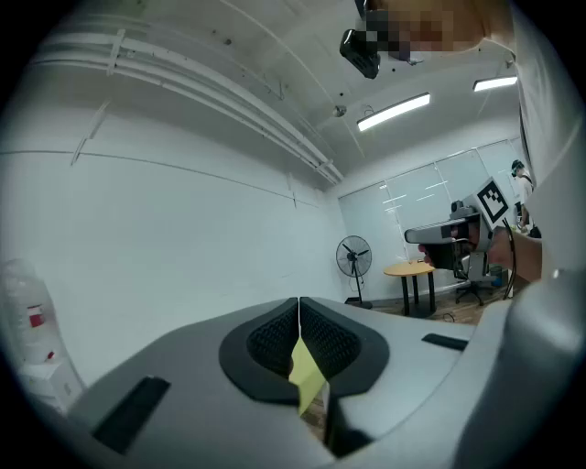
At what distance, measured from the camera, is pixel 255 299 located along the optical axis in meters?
1.163

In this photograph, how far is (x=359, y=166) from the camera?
2804mm

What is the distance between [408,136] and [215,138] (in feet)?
11.928

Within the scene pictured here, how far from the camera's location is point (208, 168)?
1113 millimetres

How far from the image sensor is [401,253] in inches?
88.43

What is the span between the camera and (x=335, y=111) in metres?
1.324

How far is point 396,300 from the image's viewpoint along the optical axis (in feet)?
6.860

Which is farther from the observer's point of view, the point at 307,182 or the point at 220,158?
the point at 307,182

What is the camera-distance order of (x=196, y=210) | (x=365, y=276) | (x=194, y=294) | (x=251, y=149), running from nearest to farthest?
(x=194, y=294)
(x=196, y=210)
(x=251, y=149)
(x=365, y=276)

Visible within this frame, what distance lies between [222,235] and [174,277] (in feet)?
1.632

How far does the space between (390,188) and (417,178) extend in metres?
0.599

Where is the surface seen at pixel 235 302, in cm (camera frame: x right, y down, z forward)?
(-48.7, 58.0, 101.6)

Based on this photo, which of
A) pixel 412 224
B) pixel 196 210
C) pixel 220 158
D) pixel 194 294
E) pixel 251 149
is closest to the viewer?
pixel 194 294

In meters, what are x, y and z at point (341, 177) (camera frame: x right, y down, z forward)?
(1.022, -1.226, 2.858)

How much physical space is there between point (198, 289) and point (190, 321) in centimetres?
23.8

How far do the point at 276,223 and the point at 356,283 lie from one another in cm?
211.0

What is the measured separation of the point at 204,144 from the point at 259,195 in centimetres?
82.1

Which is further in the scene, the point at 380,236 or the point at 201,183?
the point at 380,236

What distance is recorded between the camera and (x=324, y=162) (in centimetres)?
219.5

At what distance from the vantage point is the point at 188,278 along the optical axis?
799 millimetres

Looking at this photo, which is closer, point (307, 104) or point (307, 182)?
point (307, 104)

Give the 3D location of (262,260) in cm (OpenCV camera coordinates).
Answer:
(-33.0, 28.6, 136.3)

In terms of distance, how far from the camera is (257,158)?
67.99 inches
